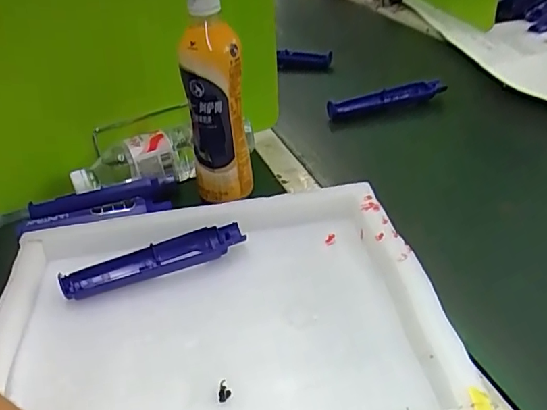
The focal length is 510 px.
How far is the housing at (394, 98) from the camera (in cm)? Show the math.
Edge pixels: (327, 112), (446, 85)
Real span ≈ 17.8 cm
Span in the image = √((446 - 327)² + (112 - 85)²) = 122 px
Depth = focal length × real span / span in the image = 510 × 17.8 / 122 = 74.4 cm
